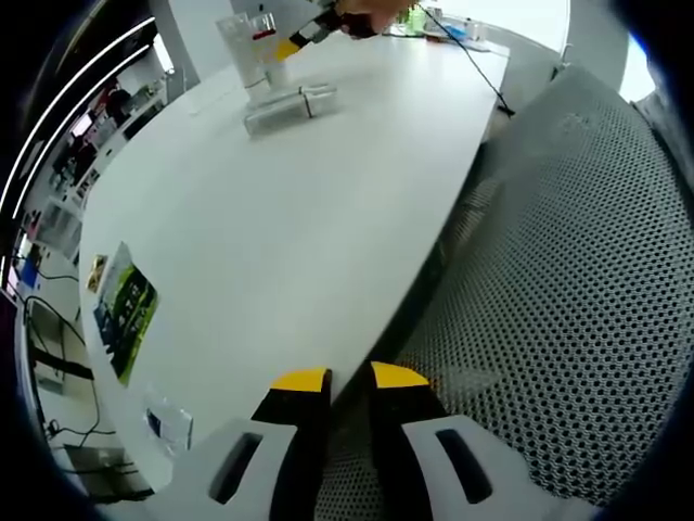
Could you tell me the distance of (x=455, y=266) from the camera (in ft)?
0.504

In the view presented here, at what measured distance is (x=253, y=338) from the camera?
0.439 ft

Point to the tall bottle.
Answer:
(244, 50)

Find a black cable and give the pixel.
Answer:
(482, 76)

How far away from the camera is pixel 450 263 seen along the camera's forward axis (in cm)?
15.7

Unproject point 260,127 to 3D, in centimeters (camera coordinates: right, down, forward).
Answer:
(-11.2, -16.5, 23.5)

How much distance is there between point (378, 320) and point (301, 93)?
0.281m

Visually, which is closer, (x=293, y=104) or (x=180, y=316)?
(x=180, y=316)

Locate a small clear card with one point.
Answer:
(167,421)

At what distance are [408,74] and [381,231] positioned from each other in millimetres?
367

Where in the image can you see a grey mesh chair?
(564, 272)

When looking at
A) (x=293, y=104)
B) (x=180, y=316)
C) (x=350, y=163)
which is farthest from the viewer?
(x=293, y=104)

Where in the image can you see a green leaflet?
(124, 309)

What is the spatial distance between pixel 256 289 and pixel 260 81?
375mm

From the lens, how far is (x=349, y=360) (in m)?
0.123

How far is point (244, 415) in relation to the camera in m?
0.110

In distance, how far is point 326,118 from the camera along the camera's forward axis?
0.793 feet

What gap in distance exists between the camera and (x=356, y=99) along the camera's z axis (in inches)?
10.36

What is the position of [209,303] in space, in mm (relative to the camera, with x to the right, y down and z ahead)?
(-106, 32, 147)

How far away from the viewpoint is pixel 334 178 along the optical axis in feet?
0.618

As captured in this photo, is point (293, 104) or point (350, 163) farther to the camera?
point (293, 104)

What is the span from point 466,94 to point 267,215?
0.352m
